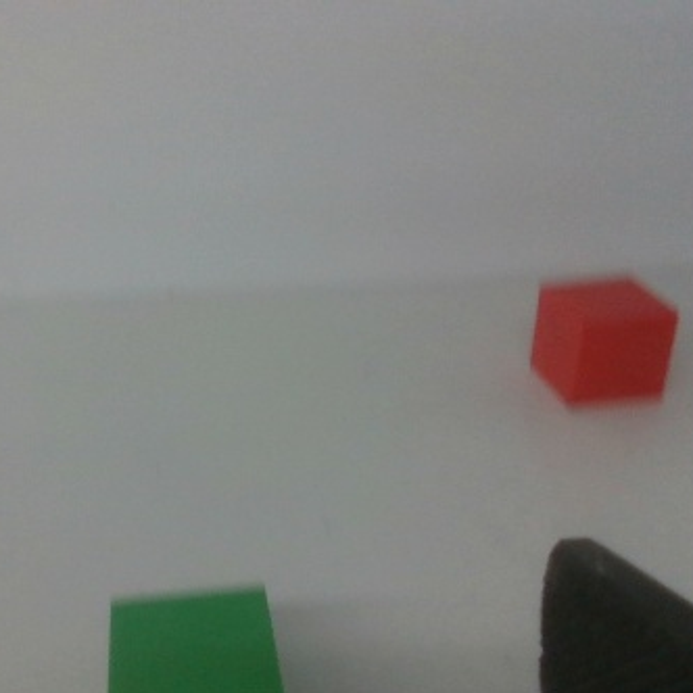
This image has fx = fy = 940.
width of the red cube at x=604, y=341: 0.07 metres
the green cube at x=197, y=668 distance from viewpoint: 0.27 metres
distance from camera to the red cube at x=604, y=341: 0.47 metres
